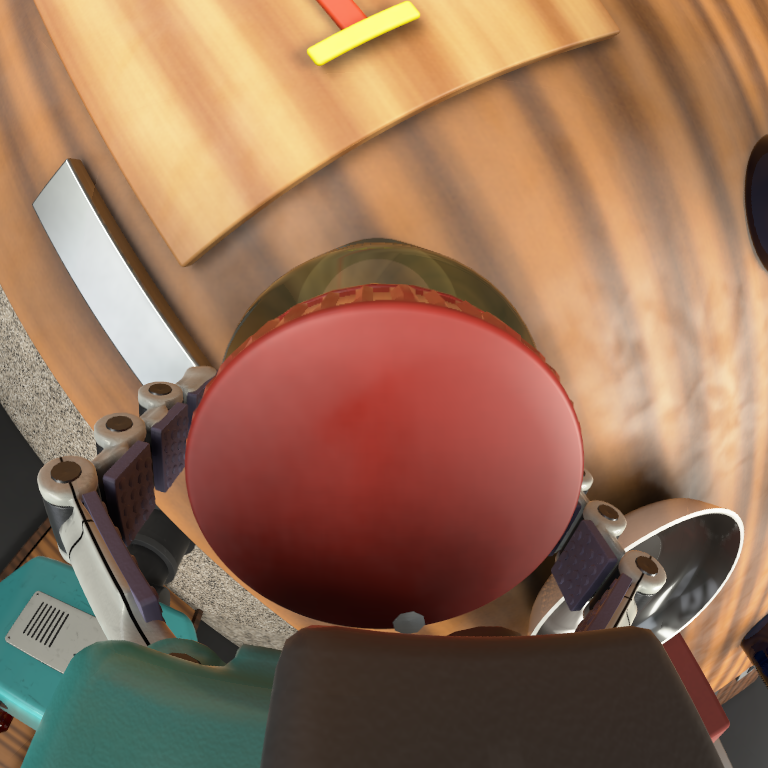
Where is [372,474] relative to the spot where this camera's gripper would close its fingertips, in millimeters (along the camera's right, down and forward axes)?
(3, -5, -97)

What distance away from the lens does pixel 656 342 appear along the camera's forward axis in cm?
18.2

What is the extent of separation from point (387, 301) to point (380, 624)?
0.058 metres

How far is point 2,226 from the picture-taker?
0.472 ft

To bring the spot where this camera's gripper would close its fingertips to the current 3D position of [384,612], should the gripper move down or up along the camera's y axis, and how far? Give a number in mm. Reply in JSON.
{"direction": "down", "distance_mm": 24}

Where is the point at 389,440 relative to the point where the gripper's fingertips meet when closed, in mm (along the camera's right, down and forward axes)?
(5, -10, -99)

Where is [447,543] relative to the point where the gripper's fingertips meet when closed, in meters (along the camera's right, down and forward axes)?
(0.015, 0.008, -0.091)

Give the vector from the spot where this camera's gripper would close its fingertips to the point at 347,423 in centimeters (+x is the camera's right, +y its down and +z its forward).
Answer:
(0.0, -1.2, -10.0)

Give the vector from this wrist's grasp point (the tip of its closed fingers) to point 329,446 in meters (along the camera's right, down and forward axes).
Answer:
(-0.002, -0.009, -0.098)

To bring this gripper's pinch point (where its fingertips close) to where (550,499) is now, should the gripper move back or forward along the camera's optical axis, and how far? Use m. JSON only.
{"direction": "back", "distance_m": 0.094}

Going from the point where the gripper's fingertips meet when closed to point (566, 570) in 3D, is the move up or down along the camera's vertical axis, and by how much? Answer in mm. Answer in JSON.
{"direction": "down", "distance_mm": 38}

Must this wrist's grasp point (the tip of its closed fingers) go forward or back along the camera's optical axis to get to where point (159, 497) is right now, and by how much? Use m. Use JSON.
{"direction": "forward", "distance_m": 0.063}

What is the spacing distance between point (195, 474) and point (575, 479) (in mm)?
56

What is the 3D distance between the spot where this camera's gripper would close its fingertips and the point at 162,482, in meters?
0.077

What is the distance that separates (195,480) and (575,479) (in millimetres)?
56

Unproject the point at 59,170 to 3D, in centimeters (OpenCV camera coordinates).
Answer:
(-15.9, -10.4, 12.8)

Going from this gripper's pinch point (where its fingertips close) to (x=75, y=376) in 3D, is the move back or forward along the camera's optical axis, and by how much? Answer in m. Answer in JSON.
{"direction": "forward", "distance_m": 0.032}

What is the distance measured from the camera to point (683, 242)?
0.161 m

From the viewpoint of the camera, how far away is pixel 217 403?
0.156 ft

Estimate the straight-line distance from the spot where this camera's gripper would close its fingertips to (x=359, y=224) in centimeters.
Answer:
8.6
